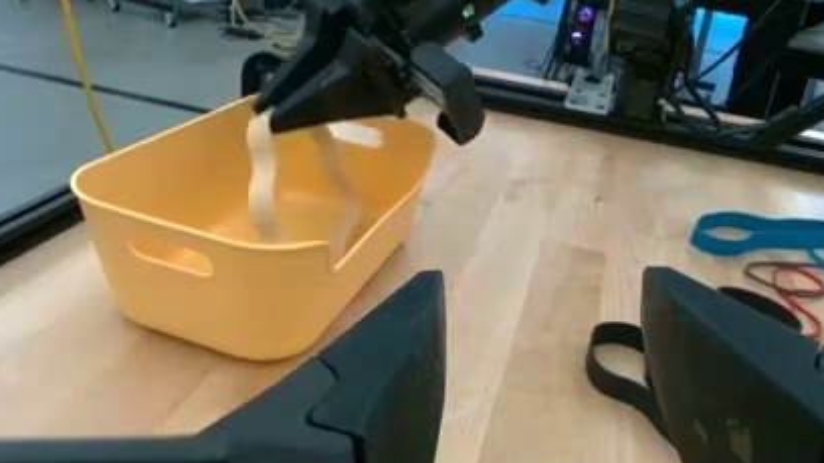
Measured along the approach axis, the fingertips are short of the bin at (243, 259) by 16.2 cm.
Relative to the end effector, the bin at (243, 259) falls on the left.
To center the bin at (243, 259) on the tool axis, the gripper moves 11.5 cm left and 7.8 cm down.
